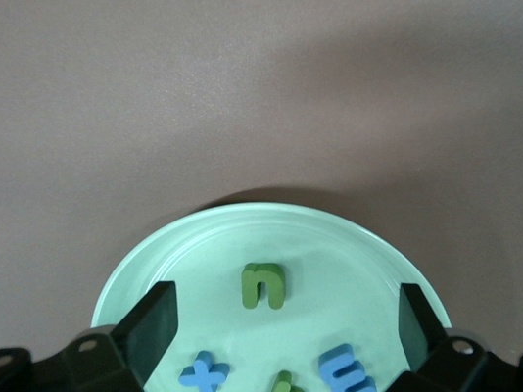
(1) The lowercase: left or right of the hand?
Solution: left
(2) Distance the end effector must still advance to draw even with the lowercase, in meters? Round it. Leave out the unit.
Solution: 0.04
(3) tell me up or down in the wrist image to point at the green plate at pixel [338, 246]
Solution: up
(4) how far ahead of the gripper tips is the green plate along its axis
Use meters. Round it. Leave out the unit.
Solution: 0.04
